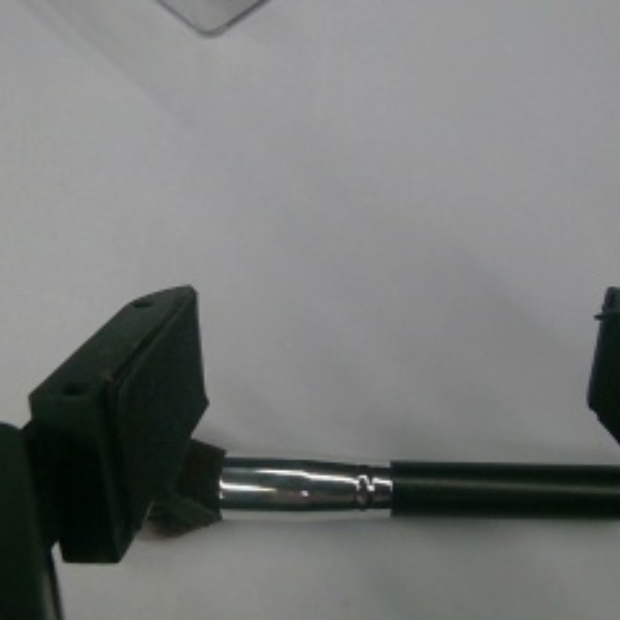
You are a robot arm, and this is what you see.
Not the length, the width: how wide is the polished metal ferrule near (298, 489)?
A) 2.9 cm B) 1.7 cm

B

